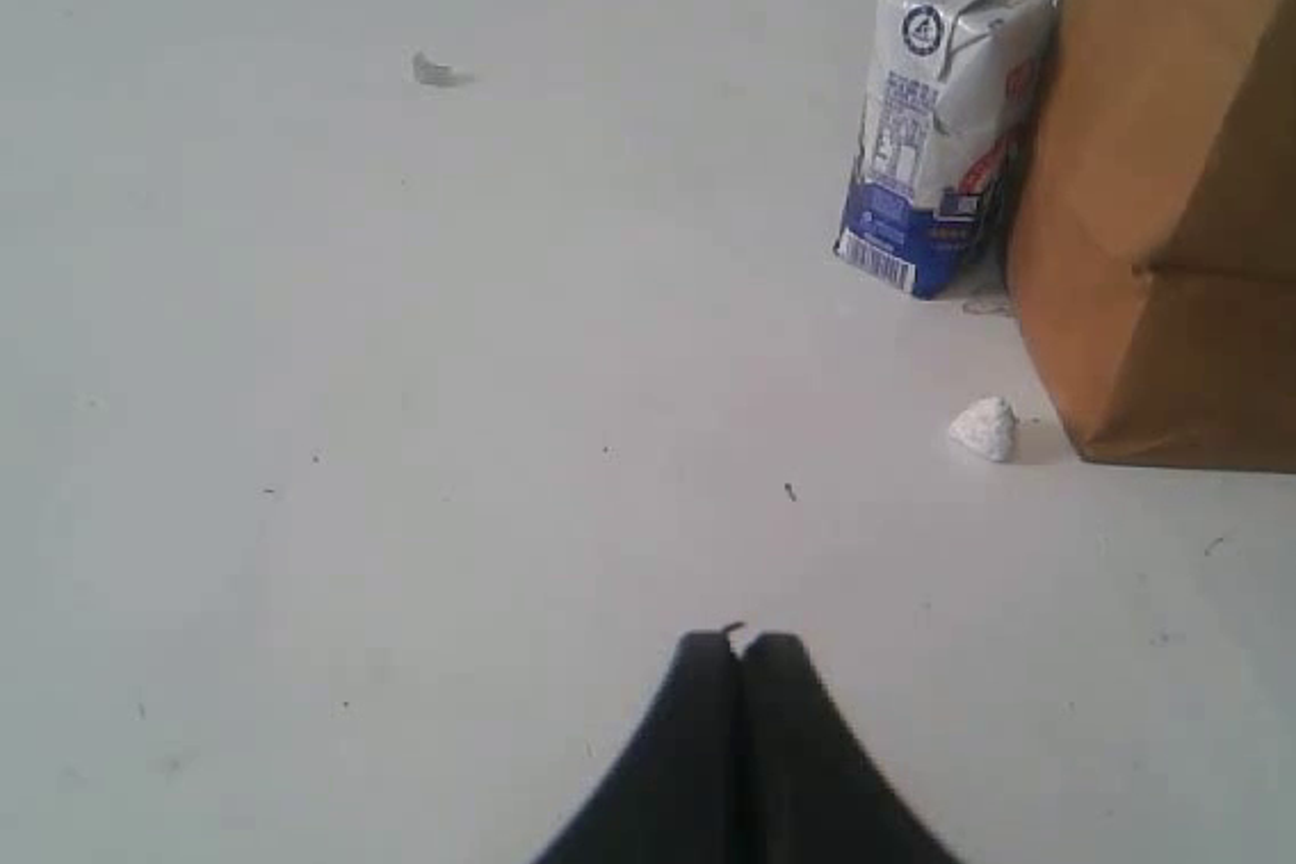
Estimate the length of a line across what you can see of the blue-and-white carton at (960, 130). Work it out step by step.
Real size ≈ 5.2 cm
Opposite edges: (863, 109), (1019, 143)
Apparent size = √((1019 − 863)² + (143 − 109)²) = 160 px
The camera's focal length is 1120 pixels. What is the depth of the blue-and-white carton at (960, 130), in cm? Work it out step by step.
Distance = focal length × real size / apparent size = 1120 × 5.2 / 160 = 36.4 cm
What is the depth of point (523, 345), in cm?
36.4
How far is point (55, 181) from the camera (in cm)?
41.0
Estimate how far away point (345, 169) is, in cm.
43.2
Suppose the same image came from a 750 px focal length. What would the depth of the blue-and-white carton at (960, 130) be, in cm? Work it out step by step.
Distance = focal length × real size / apparent size = 750 × 5.2 / 160 = 24.4 cm
